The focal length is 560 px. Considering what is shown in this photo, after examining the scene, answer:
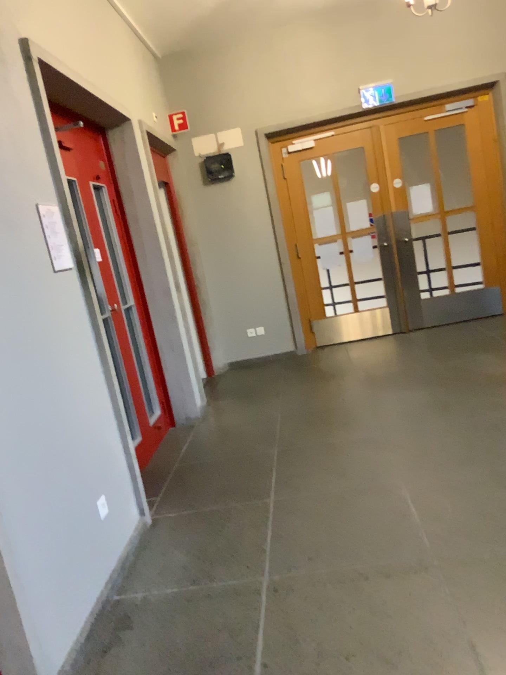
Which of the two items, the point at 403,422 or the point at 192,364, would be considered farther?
the point at 192,364

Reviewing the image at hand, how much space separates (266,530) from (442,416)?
1570 millimetres

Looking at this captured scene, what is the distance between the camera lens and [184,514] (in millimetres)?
3025

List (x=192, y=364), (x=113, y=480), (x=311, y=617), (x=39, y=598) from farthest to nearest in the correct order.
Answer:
1. (x=192, y=364)
2. (x=113, y=480)
3. (x=311, y=617)
4. (x=39, y=598)

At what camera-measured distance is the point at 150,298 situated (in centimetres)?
433

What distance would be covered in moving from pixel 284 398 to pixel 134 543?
2269 mm

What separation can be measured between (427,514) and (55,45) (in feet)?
9.92

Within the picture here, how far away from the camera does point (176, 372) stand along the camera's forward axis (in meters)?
4.46

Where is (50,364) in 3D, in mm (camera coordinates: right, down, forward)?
(-816, 137, 2256)

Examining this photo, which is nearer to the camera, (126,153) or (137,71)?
(126,153)

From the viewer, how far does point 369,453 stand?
3.33 metres

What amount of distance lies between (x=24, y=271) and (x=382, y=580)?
1.84 meters

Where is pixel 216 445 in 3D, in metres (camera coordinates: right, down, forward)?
(-0.25, 0.83, 3.99)

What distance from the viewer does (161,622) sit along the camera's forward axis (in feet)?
7.11

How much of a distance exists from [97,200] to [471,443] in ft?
9.40

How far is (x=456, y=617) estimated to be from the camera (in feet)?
6.20

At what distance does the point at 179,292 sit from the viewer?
4586mm

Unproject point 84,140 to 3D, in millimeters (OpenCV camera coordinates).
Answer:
(-1098, -1247, 3656)

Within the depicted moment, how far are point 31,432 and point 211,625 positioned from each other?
983mm

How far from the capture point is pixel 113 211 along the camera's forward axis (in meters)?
4.05

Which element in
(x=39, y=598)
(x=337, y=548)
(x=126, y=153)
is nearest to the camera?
(x=39, y=598)

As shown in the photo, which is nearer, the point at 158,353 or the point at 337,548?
the point at 337,548

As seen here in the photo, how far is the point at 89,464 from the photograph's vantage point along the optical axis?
2426 mm
